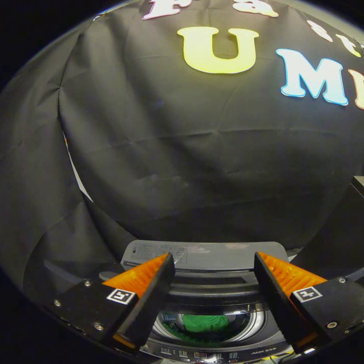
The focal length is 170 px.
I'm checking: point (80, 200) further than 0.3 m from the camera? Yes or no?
yes
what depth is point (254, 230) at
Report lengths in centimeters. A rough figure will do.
73 cm
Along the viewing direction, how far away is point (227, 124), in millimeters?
536 mm
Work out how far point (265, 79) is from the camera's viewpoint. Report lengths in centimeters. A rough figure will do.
44 cm
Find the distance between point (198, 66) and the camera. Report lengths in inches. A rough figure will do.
17 in
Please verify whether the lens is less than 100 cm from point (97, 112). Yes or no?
yes
